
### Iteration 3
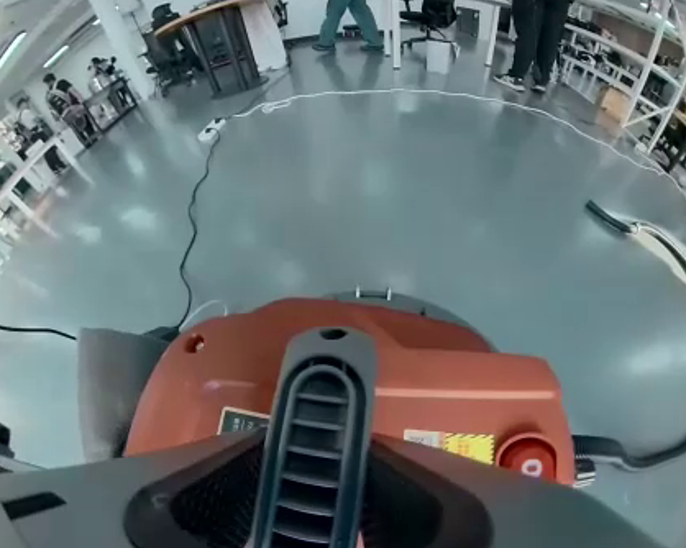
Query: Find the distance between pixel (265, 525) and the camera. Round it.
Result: About 0.06 m
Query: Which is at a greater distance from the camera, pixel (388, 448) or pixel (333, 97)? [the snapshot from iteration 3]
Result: Pixel (333, 97)
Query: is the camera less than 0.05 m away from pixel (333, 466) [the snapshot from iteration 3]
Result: No

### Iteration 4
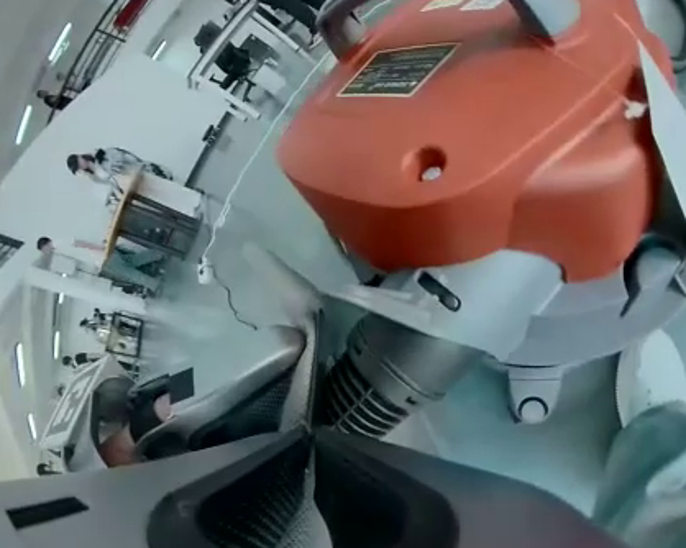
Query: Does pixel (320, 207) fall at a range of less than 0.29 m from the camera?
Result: Yes
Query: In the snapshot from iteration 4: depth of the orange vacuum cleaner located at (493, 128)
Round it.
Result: About 0.07 m

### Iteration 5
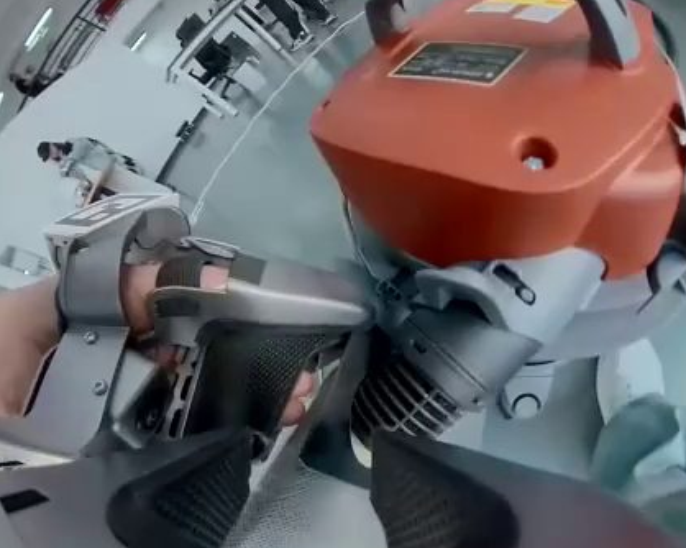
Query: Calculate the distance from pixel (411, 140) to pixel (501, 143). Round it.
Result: About 0.03 m
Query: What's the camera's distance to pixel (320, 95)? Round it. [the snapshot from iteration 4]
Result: About 0.15 m
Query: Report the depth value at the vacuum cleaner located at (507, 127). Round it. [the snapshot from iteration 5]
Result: About 0.07 m
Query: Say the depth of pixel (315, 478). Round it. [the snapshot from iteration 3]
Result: About 0.08 m
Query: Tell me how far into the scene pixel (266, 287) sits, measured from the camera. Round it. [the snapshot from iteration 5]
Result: About 0.12 m
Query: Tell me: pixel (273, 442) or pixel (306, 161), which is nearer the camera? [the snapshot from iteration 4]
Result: Pixel (273, 442)
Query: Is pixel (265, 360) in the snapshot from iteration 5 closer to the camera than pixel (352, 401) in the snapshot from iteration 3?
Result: No
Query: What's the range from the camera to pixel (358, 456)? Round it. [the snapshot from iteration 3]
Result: About 0.08 m
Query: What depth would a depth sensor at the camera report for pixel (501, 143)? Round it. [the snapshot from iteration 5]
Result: About 0.07 m
